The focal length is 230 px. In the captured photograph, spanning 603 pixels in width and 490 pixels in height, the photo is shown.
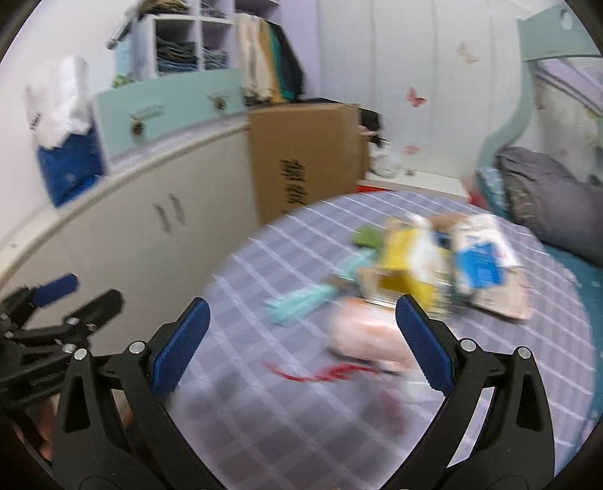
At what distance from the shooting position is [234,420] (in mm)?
133

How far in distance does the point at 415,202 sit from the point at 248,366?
382 millimetres

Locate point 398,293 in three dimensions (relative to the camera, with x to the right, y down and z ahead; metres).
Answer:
(0.083, 0.053, 0.184)

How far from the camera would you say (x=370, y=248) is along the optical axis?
295 millimetres

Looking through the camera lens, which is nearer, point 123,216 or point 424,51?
point 123,216

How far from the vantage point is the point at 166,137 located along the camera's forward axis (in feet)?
2.35

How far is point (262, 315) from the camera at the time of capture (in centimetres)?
22.4

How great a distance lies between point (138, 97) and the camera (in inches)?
21.32

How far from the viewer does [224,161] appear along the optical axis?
0.91 m

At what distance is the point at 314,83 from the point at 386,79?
18.32 inches

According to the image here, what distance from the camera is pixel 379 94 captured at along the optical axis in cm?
122.2

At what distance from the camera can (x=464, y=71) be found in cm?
88.2

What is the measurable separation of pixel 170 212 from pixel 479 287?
0.85 m

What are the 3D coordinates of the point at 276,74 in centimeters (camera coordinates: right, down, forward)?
(-13.7, -80.6, 98.7)

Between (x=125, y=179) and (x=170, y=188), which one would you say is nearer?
(x=125, y=179)

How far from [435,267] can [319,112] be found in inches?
30.33

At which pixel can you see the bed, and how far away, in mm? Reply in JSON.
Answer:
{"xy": [302, 415], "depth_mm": 139}

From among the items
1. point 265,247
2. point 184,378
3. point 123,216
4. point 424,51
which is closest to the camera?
point 184,378
